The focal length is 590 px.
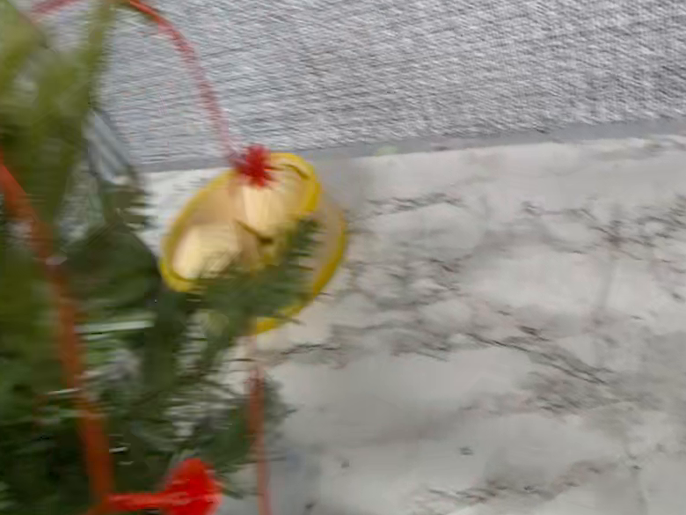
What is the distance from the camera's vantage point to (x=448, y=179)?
56.9 cm

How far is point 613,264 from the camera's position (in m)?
0.414

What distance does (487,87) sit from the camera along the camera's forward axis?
21.51 inches

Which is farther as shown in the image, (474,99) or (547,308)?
(474,99)

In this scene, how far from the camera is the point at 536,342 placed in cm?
40.4

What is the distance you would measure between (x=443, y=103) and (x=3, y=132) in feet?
1.565

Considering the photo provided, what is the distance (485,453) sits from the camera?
1.209 ft

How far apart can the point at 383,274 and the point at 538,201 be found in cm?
14.8

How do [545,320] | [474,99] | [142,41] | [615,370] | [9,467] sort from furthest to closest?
[142,41]
[474,99]
[545,320]
[615,370]
[9,467]

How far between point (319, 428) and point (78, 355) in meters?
0.295

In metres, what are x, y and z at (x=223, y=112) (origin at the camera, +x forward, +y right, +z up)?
(0.754, -0.141, 0.165)

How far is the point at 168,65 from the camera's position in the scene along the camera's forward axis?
74.5 centimetres

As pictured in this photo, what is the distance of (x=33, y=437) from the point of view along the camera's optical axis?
18.6 centimetres

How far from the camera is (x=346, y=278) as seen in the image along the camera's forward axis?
54.6cm

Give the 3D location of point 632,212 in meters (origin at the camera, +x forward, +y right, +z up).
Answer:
(0.435, 0.225, 0.032)

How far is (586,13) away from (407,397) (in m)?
0.313

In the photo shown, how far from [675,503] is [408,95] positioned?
0.422 m

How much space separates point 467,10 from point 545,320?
0.848 feet

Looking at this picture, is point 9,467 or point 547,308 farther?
point 547,308

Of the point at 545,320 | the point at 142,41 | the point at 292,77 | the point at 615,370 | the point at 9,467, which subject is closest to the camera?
the point at 9,467

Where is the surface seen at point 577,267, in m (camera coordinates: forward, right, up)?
(0.428, 0.178, -0.007)

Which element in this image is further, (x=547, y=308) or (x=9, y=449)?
(x=547, y=308)

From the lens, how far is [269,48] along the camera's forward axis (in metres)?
0.645
